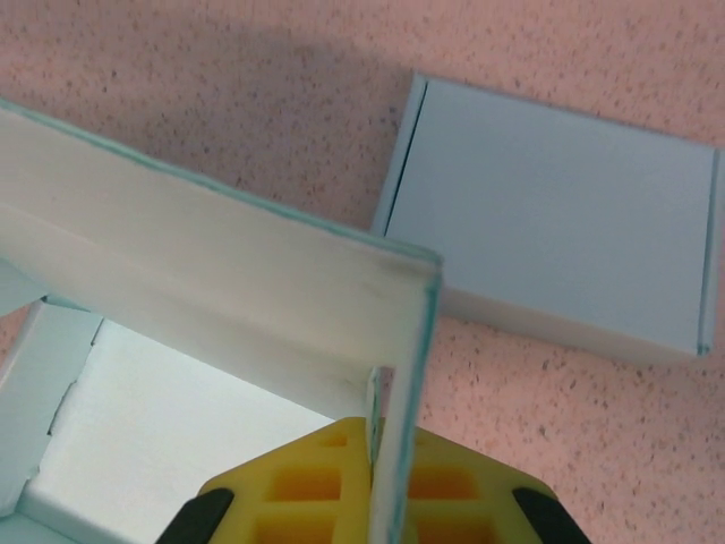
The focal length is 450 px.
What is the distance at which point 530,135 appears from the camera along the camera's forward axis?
20.9 cm

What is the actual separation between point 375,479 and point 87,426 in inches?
7.99

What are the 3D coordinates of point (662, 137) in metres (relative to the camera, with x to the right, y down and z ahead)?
(0.142, -0.066, 0.210)

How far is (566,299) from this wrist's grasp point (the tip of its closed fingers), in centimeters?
13.2

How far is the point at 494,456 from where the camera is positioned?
0.212 metres

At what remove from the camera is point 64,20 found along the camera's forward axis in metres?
0.276

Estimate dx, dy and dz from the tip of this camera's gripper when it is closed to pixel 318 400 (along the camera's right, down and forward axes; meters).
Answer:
(-0.020, 0.016, 0.089)

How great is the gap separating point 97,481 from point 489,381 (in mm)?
192

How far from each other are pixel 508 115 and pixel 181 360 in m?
0.198

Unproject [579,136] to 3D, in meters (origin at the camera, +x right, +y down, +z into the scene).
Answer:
(0.102, -0.067, 0.209)

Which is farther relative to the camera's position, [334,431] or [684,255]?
[684,255]

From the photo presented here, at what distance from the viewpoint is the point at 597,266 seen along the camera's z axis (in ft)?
0.634

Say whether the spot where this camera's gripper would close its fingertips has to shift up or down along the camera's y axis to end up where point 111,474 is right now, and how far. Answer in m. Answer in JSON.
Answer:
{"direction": "down", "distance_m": 0.058}

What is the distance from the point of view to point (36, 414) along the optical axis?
198 millimetres

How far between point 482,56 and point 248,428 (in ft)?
0.824

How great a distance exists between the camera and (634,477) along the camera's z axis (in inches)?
8.26

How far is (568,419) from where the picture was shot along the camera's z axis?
0.710 feet

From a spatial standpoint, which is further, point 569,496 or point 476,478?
point 569,496

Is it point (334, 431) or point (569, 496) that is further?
point (569, 496)

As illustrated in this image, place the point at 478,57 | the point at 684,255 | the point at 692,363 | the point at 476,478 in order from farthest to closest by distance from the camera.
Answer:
the point at 478,57
the point at 692,363
the point at 684,255
the point at 476,478

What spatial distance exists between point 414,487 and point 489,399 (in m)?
0.162

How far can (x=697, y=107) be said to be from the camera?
0.861 ft

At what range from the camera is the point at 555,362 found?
22.4 cm

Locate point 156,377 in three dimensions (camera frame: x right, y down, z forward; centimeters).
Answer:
(-10.1, 4.9, 21.5)

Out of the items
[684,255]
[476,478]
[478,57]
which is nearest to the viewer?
[476,478]

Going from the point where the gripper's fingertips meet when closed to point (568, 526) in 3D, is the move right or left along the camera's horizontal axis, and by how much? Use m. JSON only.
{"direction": "right", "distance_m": 0.024}

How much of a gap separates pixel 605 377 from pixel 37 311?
265 millimetres
